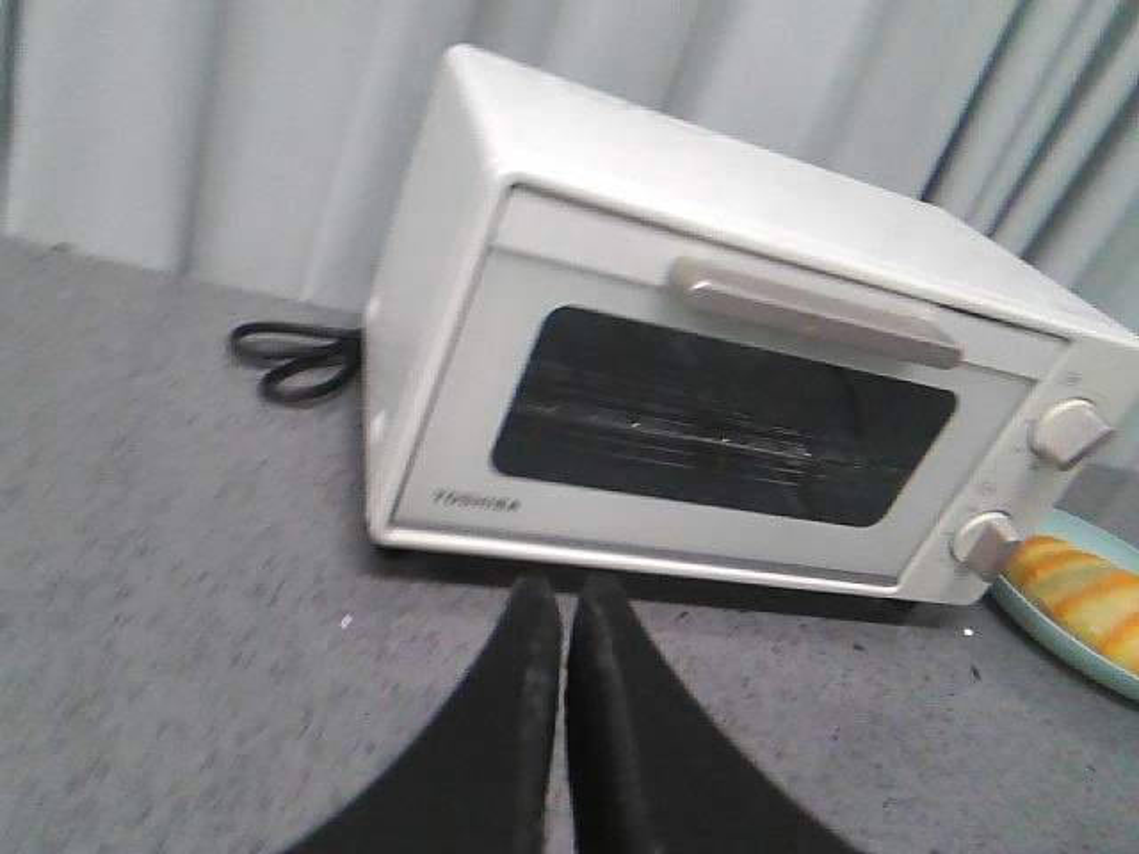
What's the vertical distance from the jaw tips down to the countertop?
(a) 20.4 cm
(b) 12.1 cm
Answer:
a
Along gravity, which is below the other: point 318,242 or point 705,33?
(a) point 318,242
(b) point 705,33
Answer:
a
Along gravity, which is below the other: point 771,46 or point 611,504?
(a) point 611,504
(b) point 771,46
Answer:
a
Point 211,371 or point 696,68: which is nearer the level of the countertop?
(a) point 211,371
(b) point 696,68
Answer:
a
